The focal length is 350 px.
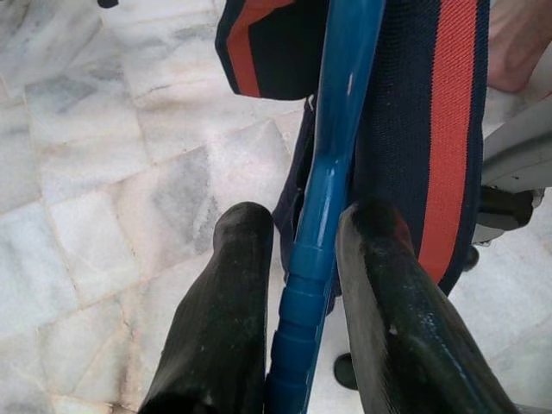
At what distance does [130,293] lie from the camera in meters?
0.757

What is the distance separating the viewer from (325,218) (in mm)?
103

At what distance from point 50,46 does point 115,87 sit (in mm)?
244

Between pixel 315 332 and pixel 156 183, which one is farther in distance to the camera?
pixel 156 183

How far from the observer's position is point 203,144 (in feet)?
2.787

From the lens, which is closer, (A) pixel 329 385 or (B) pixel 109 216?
(A) pixel 329 385

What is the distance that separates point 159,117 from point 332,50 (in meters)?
0.868

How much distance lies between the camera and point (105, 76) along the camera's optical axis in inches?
35.92

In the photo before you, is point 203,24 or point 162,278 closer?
point 162,278

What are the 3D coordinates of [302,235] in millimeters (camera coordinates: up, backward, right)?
(-8, -104, 7)

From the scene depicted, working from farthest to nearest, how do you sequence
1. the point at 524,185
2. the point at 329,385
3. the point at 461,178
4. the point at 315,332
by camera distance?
the point at 329,385
the point at 524,185
the point at 461,178
the point at 315,332

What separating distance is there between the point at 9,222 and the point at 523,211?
1019 millimetres

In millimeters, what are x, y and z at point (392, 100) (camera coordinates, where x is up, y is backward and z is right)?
(36, -113, 37)

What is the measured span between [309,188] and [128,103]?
3.005 ft

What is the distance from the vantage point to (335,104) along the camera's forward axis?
0.097 m

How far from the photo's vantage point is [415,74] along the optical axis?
10.7 cm

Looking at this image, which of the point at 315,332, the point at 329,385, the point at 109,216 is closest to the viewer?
the point at 315,332

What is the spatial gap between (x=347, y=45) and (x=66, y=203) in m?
0.906

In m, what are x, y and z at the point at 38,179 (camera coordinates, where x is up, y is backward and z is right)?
(0.074, -0.843, -0.597)

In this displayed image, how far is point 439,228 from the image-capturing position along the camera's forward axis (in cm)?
14.0

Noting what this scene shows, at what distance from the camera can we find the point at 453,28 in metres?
0.101

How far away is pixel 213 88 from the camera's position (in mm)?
891

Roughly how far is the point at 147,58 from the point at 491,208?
89.6 centimetres
